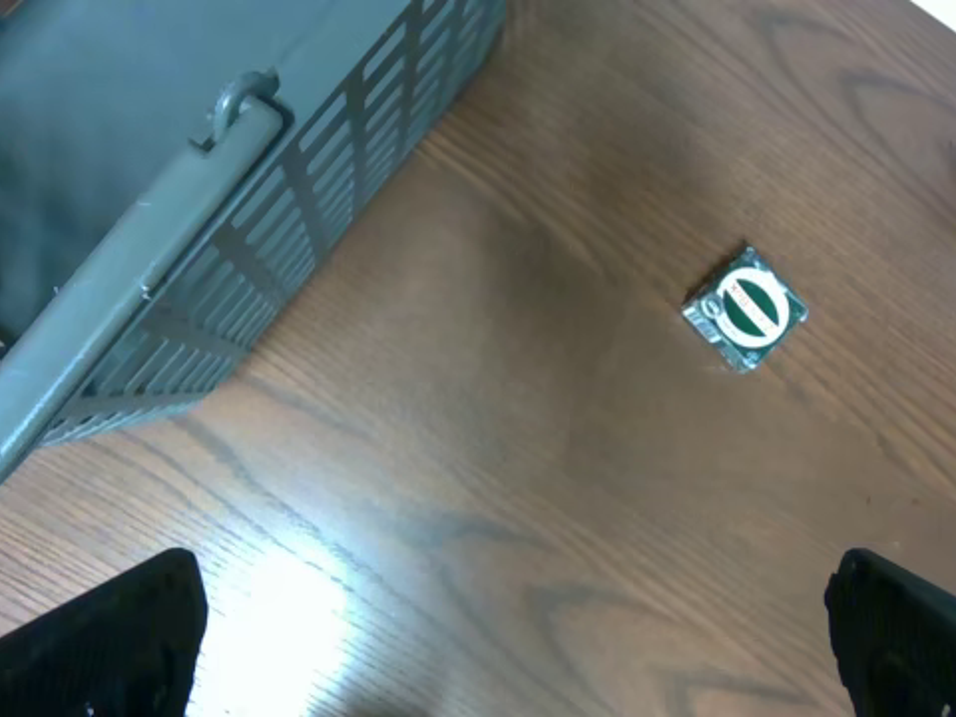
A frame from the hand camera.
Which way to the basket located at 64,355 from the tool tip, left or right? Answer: Left
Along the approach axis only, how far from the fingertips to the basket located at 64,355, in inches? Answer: 2.9 in
